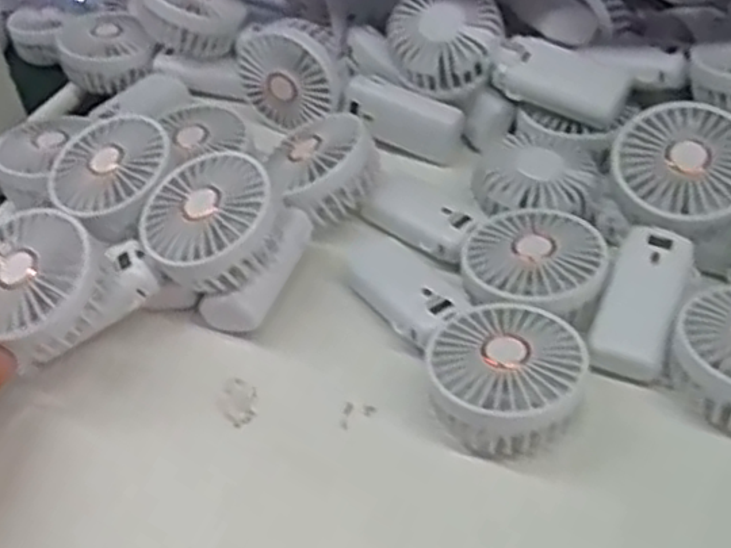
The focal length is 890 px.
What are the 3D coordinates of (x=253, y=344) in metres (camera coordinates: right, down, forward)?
(-0.072, 0.045, 0.568)

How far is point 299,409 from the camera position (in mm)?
525

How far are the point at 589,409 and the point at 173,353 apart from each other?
0.259 metres

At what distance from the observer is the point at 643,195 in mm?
566

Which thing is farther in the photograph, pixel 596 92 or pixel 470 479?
pixel 596 92

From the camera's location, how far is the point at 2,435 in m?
0.520

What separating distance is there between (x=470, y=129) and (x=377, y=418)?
281 millimetres

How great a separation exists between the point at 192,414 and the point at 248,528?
0.090 m

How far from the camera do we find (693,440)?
49.6cm

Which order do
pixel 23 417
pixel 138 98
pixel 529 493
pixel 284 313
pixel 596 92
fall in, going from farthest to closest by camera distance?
pixel 138 98 → pixel 596 92 → pixel 284 313 → pixel 23 417 → pixel 529 493

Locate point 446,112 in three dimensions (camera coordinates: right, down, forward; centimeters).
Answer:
(6.2, -12.4, 69.1)

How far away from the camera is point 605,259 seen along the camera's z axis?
547mm

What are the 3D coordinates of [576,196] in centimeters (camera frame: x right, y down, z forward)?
(14.1, -5.1, 60.2)

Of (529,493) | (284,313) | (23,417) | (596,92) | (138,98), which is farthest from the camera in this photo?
(138,98)

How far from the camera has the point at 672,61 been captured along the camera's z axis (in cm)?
65.0

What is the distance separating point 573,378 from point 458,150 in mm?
282

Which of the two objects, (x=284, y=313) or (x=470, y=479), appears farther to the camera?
(x=284, y=313)

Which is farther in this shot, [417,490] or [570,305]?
[570,305]

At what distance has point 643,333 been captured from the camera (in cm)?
52.3

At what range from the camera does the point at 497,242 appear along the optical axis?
568mm

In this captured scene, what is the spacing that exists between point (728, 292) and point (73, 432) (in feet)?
1.293

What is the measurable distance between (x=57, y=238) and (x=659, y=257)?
0.358m

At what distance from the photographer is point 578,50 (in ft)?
2.247
